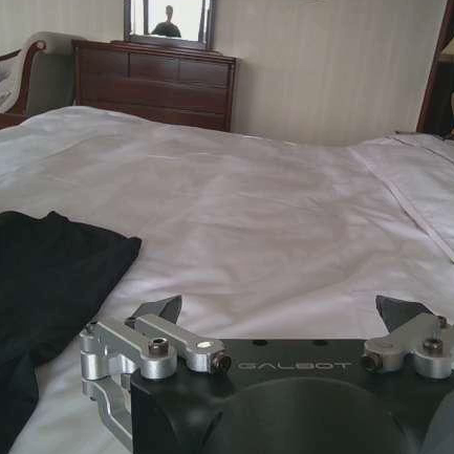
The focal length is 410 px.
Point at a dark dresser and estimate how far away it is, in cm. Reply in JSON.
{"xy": [164, 85], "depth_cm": 297.7}
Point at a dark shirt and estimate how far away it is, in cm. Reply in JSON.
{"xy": [166, 28], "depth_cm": 326.0}
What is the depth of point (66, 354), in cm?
40.4
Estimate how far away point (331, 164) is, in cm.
128.5
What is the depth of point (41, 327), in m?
0.43
